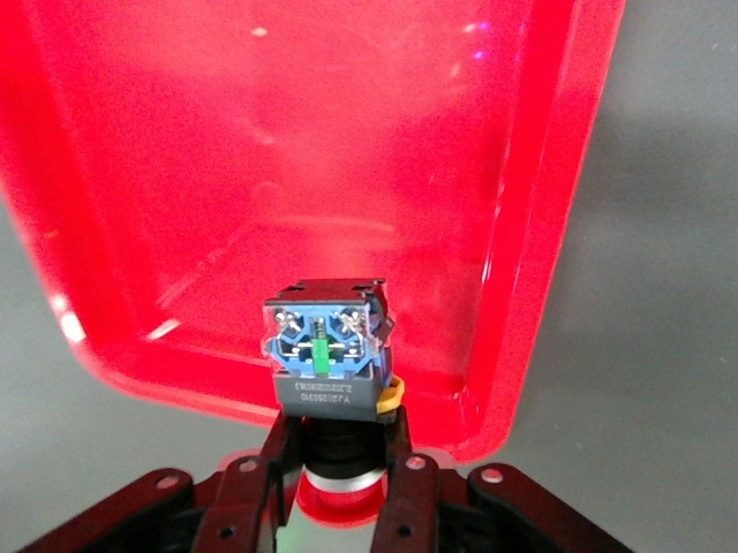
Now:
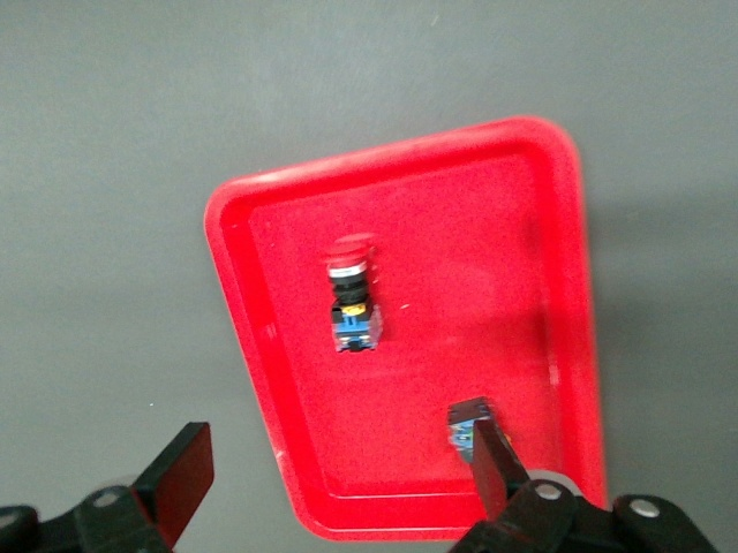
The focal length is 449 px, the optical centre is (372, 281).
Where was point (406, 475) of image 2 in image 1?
[244, 330]
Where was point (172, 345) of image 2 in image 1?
out of view
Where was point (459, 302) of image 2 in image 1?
[358, 42]
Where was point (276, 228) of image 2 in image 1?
out of view
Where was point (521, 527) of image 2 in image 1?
on the gripper
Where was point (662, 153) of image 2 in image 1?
out of view
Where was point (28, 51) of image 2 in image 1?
out of view
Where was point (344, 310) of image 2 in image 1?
out of view
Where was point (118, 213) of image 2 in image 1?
out of view
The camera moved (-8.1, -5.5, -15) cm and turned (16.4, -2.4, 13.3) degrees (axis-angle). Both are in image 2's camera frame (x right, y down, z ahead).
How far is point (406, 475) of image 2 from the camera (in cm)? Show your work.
Same point in image 1: (244, 330)
Lens distortion: small
Corrected for the turn = (244, 330) rotated by (-16.4, 2.4, -13.3) degrees = (285, 495)
Shift in x = 285 - 406 = -121 px
Pixels from centre = 285 - 372 = -87 px
Depth = (focal length * move right - pixels from centre * move ahead) / shift = (449 * (-8.1) - (-87) * (-15)) / (-121) = (-3636.9 - 1305) / (-121) = -4941.9 / (-121) = 40.8 cm
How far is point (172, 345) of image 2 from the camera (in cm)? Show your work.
Same point in image 1: out of view, so can't triangulate
Depth by eye: about 40.9 cm
